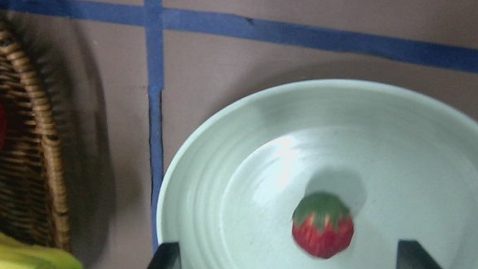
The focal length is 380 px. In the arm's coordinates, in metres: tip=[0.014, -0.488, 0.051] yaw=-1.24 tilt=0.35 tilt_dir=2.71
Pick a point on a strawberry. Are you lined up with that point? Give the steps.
Strawberry: pixel (322, 218)
Spot straight below the gripper: (307, 189)
Gap right in the picture ≈ 0.010 m
Gap up in the picture ≈ -0.008 m
Picture right, in the arm's axes = (cos(yaw), sin(yaw)) = (cos(-1.24), sin(-1.24)) = (0.325, -0.946)
Picture up, in the arm's axes = (-sin(yaw), cos(yaw)) = (0.946, 0.325)
Move = gap right × picture right + gap up × picture up = 0.010 × (0.325, -0.946) + (-0.008) × (0.946, 0.325) = (-0.004, -0.012) m
Target = tip + move = (0.014, -0.488) + (-0.004, -0.012) = (0.010, -0.500) m
Length of the move = √((-0.004)² + (-0.012)²) = 0.013 m
Lined up (within 0.02 m)? 0.013 < 0.02, so yes
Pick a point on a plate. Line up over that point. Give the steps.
Plate: pixel (420, 173)
Spot straight below the gripper: (307, 189)
Gap right in the picture ≈ 0.055 m
Gap up in the picture ≈ 0.017 m
Picture right, in the arm's axes = (cos(yaw), sin(yaw)) = (cos(-1.24), sin(-1.24)) = (0.325, -0.946)
Picture up, in the arm's axes = (-sin(yaw), cos(yaw)) = (0.946, 0.325)
Move = gap right × picture right + gap up × picture up = 0.055 × (0.325, -0.946) + 0.017 × (0.946, 0.325) = (0.034, -0.047) m
Target = tip + move = (0.014, -0.488) + (0.034, -0.047) = (0.048, -0.535) m
Length of the move = √(0.034² + (-0.047)²) = 0.058 m
Already lined up (within 0.02 m)? 0.058 ≥ 0.02, so no
